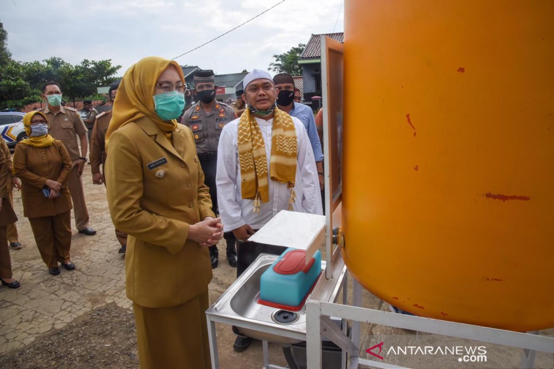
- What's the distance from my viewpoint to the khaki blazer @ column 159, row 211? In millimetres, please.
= 2016
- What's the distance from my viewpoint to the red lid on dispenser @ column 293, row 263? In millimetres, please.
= 1813
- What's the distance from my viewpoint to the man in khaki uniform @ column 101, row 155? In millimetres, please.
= 4162
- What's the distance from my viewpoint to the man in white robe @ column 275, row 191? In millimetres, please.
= 2641
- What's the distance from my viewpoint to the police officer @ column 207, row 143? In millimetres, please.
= 3868
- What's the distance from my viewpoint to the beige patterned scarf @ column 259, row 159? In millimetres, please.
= 2581
